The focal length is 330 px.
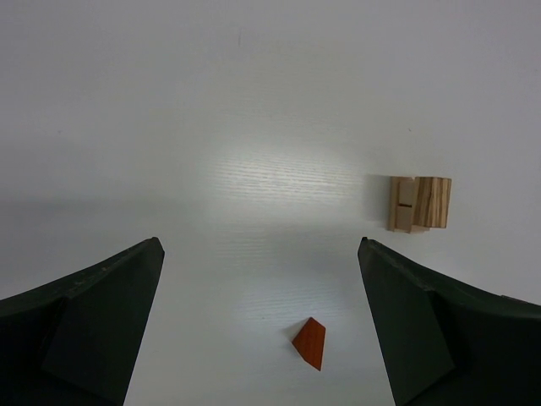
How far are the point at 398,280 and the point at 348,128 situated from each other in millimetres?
349

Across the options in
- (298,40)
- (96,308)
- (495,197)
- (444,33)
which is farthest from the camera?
(495,197)

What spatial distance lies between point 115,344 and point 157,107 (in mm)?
296

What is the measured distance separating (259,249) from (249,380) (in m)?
0.165

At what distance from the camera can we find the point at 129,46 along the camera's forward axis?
33.8 cm

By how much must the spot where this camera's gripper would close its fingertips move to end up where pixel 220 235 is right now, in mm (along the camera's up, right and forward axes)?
(-19, -55, 234)

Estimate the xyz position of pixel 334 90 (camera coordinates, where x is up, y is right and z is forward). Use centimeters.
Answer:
(14.1, 7.6, 41.3)

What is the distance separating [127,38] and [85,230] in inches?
7.95

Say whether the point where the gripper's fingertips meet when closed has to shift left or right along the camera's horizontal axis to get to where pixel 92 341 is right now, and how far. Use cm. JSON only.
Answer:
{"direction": "left", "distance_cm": 4.4}

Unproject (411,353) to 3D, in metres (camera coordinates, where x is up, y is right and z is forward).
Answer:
(-0.042, 0.039, 0.093)

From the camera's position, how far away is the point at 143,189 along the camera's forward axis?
0.354m

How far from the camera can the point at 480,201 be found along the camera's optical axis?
503mm

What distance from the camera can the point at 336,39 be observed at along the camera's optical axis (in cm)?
40.8

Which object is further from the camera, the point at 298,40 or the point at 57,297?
the point at 298,40

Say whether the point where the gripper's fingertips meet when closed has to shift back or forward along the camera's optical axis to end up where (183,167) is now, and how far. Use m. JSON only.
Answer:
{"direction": "forward", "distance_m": 0.216}

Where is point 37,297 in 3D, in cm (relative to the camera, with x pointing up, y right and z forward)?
(-2.4, -5.9, 8.2)

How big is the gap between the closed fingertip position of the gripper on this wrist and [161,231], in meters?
0.244

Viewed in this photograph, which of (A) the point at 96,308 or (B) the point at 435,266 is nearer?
(A) the point at 96,308

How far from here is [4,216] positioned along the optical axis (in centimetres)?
31.7

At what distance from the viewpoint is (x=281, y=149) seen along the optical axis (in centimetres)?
39.8

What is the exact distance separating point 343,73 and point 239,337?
352 mm

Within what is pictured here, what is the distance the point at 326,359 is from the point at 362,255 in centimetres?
35.3

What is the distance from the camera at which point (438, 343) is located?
7.7 cm

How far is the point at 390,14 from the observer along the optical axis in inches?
16.88

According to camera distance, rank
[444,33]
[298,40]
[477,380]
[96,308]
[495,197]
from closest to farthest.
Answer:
[477,380]
[96,308]
[298,40]
[444,33]
[495,197]

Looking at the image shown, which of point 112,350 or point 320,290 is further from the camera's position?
point 320,290

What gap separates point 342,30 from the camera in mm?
410
